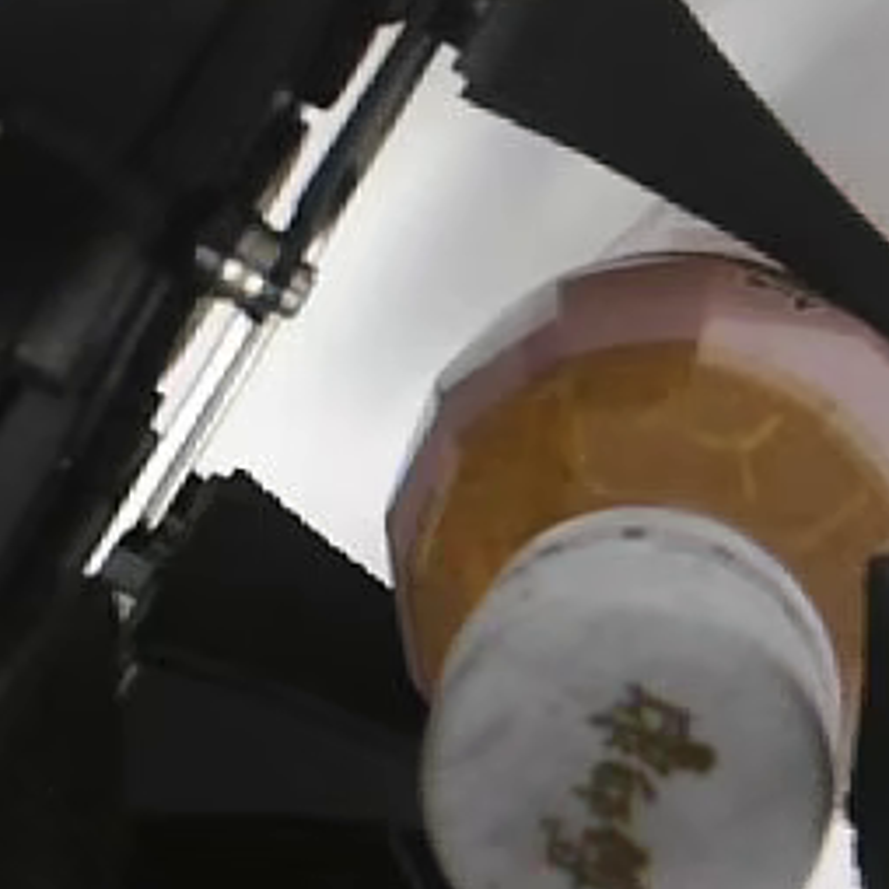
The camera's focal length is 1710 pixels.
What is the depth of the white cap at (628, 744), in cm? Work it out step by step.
True size ≈ 2.9 cm
Opposite edges: (436, 706), (835, 786)
Size in the image = √((835 − 436)² + (786 − 706)²) = 407 px
Distance from the camera = focal length × true size ÷ size in the image = 1710 × 2.9 ÷ 407 = 12.2 cm
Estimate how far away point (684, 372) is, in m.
0.163
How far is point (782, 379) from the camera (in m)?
0.165
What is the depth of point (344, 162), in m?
0.178
